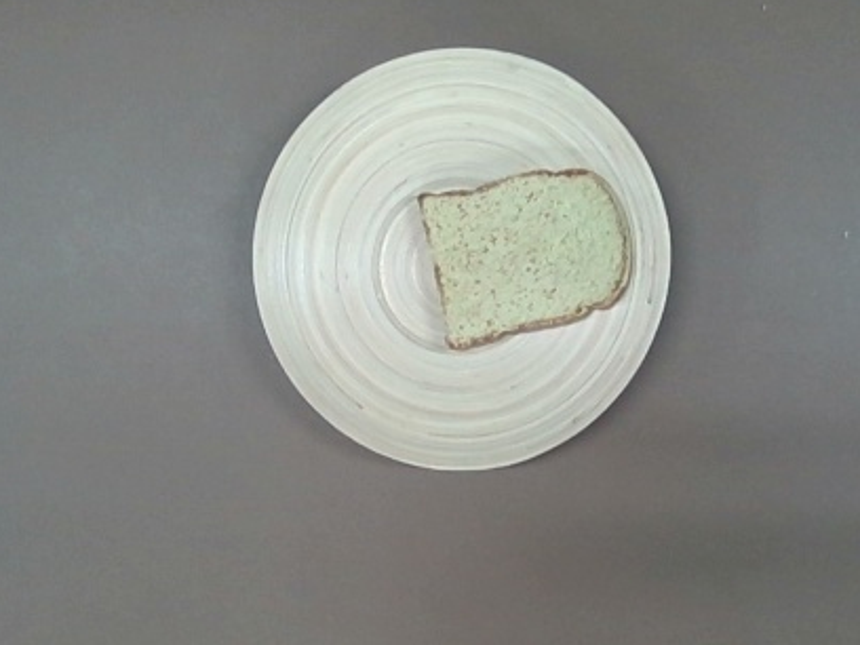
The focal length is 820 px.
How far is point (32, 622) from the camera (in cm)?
66.6
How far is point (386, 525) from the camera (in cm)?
65.8
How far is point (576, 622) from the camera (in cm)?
66.5
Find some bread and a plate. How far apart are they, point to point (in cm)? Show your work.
Bread: pixel (532, 247), depth ≈ 59.6 cm
Plate: pixel (443, 116), depth ≈ 59.4 cm
Difference in the image plane ≈ 11.5 cm
Depth difference = 59.6 - 59.4 = 0.2 cm
Straight-line distance = sqrt(difference in the image plane^2 + depth difference^2) = sqrt(11.5^2 + 0.2^2) = 11.5 cm
